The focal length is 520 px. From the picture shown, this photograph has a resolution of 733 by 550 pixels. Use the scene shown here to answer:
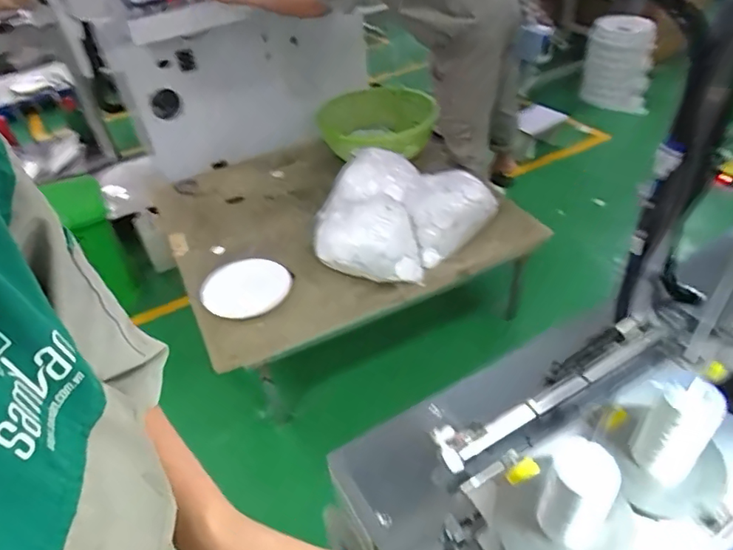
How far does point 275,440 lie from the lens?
1583mm

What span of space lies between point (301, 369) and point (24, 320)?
1.450 meters

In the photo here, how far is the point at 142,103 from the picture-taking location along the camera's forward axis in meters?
2.133

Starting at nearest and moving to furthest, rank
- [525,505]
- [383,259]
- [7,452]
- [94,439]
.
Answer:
1. [7,452]
2. [94,439]
3. [525,505]
4. [383,259]

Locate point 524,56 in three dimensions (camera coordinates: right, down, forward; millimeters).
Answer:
(686, -945, 2244)

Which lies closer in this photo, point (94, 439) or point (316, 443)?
point (94, 439)

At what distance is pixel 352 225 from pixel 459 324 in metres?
0.558

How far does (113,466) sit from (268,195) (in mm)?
1681

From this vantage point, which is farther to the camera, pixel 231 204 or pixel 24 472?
pixel 231 204

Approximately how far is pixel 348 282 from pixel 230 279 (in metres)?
0.389

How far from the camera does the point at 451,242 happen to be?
1.672m

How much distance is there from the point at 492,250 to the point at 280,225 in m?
0.700

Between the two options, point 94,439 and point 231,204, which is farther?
point 231,204

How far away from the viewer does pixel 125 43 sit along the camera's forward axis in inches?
81.80

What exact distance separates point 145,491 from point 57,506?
0.047 metres

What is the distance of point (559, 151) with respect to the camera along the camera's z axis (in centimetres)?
247.0

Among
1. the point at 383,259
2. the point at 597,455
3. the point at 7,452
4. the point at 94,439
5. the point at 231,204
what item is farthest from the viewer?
the point at 231,204

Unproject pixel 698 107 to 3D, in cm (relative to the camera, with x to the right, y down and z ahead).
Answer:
(38.8, -19.5, 60.6)

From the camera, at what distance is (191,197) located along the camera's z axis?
78.38 inches

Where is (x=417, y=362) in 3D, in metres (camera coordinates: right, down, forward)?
(0.167, 0.286, 1.692)

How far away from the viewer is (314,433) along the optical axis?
1601mm

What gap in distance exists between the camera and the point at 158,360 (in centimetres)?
41.0

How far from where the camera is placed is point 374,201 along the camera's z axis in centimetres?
153.1
